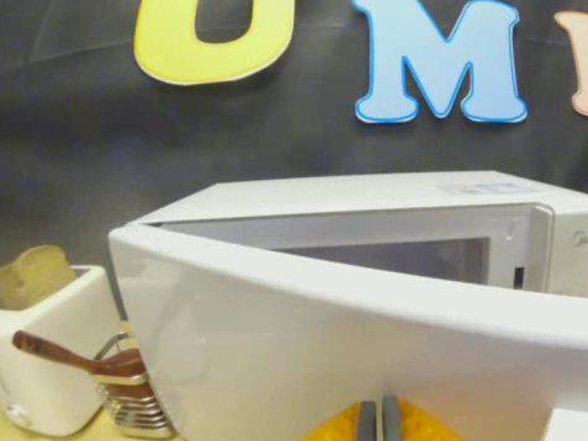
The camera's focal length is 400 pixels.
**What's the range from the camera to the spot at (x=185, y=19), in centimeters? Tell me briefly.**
Measured from the camera, the spot at (x=185, y=19) is 63.2 centimeters away.

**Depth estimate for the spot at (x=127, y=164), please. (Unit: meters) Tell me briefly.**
The estimated depth of the spot at (x=127, y=164) from the camera is 0.662 meters.

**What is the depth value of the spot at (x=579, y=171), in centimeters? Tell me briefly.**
The camera is separated from the spot at (x=579, y=171) by 68.5 centimeters.

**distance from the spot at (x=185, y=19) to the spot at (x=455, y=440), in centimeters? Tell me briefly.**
As the crow flies, the spot at (x=185, y=19) to the spot at (x=455, y=440) is 78.1 centimeters.

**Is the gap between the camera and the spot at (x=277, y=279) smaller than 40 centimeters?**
yes

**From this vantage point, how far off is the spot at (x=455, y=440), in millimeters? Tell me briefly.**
The camera is separated from the spot at (x=455, y=440) by 100 millimeters.

